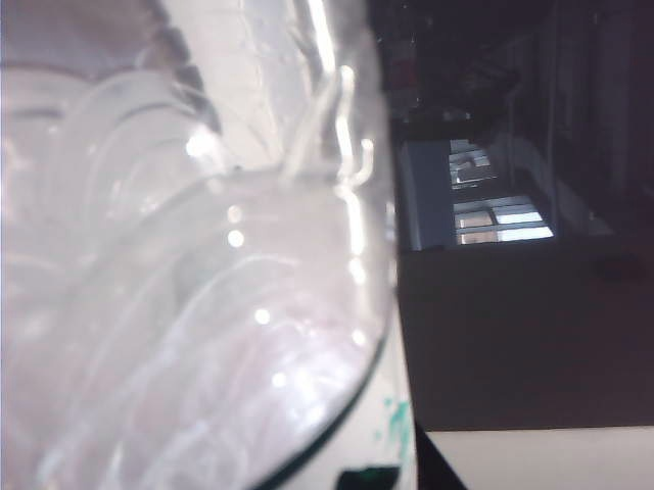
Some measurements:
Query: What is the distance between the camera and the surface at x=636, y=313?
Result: about 23.1 inches
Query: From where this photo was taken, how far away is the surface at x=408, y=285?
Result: about 24.4 inches
